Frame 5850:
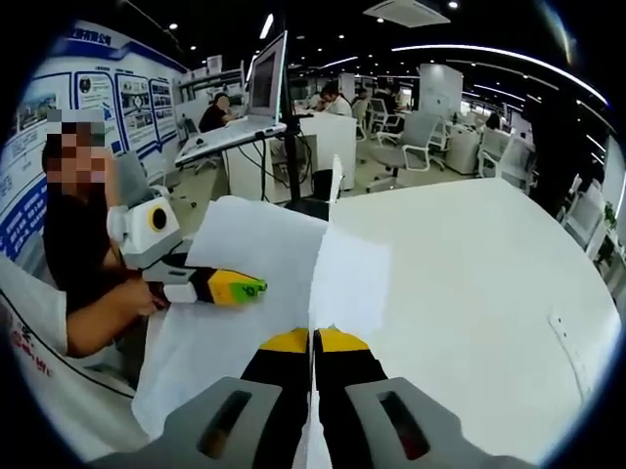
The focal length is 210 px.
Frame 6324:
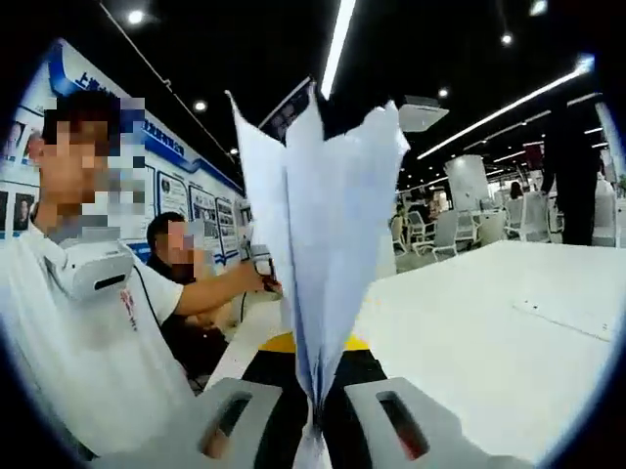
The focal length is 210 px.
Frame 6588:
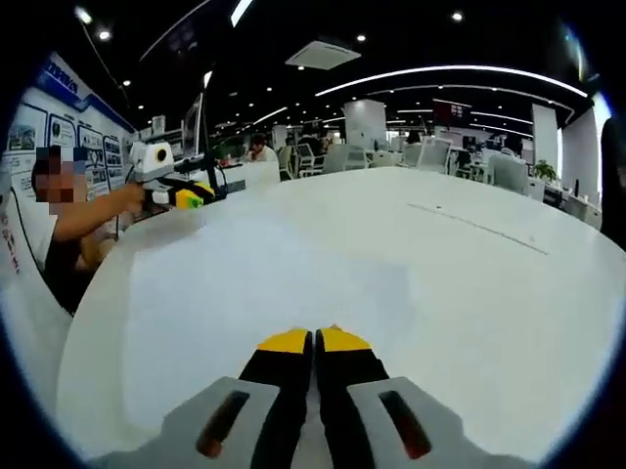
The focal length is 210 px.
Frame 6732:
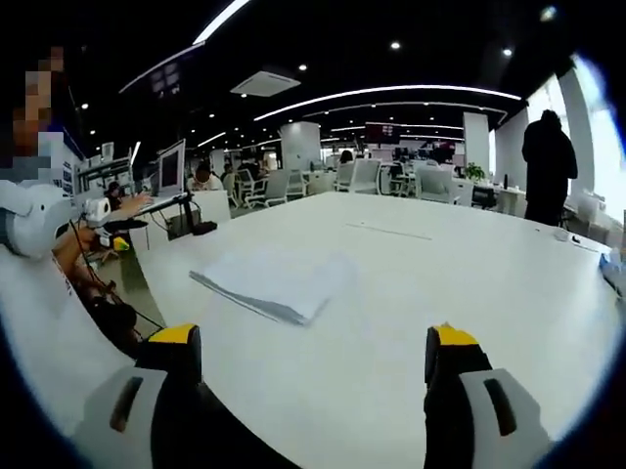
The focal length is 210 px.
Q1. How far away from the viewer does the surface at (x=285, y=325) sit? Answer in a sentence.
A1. From the viewpoint of this photo, the surface at (x=285, y=325) is 25.7cm away.

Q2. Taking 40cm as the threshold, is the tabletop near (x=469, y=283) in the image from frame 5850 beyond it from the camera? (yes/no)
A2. No.

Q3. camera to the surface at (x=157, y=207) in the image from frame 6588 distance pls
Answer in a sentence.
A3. The surface at (x=157, y=207) in the image from frame 6588 lies at roughly 33.4cm from the camera.

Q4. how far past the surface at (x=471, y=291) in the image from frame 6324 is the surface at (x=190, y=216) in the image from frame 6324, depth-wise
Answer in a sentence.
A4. The additional distance from the camera to the surface at (x=190, y=216) in the image from frame 6324, beyond the surface at (x=471, y=291) in the image from frame 6324, is 200.8cm.

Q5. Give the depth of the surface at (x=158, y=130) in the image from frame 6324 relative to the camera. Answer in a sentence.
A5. The camera sees the surface at (x=158, y=130) in the image from frame 6324 at a depth of 162.8cm.

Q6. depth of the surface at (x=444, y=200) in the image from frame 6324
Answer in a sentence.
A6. From the lens, the surface at (x=444, y=200) in the image from frame 6324 is about 458.1cm away.

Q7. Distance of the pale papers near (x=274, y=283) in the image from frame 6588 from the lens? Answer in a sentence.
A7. The depth of the pale papers near (x=274, y=283) in the image from frame 6588 is 17.6cm.

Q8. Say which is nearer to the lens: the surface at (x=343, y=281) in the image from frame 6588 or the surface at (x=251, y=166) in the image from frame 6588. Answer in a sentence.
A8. Between the surface at (x=251, y=166) in the image from frame 6588 and the surface at (x=343, y=281) in the image from frame 6588, the nearer to the camera turns out to be the surface at (x=343, y=281) in the image from frame 6588.

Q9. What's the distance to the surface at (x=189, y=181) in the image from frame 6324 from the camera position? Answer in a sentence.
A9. Along the camera's viewing axis, the surface at (x=189, y=181) in the image from frame 6324 is 244.7cm out.

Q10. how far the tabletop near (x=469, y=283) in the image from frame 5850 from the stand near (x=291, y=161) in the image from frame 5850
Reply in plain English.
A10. Straight-line distance, the tabletop near (x=469, y=283) in the image from frame 5850 to the stand near (x=291, y=161) in the image from frame 5850: 62.3cm.

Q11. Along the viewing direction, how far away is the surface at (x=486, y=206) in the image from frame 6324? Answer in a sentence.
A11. The distance from the camera to the surface at (x=486, y=206) in the image from frame 6324 is 297.2cm.

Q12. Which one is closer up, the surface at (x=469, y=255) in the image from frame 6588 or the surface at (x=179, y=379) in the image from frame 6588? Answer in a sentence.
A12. Between the surface at (x=469, y=255) in the image from frame 6588 and the surface at (x=179, y=379) in the image from frame 6588, the one closer to the camera is the surface at (x=179, y=379) in the image from frame 6588.

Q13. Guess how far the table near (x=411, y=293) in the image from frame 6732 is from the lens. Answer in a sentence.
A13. The table near (x=411, y=293) in the image from frame 6732 sits 29.8cm from the camera.

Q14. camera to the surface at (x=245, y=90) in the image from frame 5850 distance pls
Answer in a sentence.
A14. The surface at (x=245, y=90) in the image from frame 5850 lies at roughly 336.6cm from the camera.

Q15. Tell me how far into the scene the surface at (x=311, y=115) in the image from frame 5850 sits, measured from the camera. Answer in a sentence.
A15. The camera is separated from the surface at (x=311, y=115) in the image from frame 5850 by 179.3cm.

